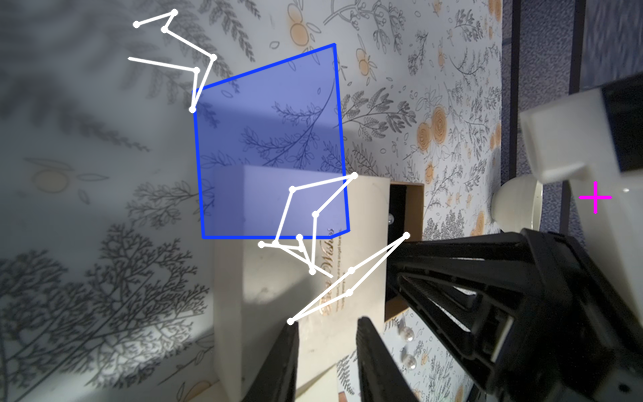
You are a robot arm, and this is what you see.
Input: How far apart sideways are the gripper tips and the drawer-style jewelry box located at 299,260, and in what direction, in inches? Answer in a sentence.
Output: The arm's lateral step to align the jaws with the drawer-style jewelry box located at 299,260 is 0.4 in to the left.
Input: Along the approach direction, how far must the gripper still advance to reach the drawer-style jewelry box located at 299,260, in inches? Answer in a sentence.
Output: In the pointing direction, the distance still to close between the jaws and the drawer-style jewelry box located at 299,260 is 0.5 in.
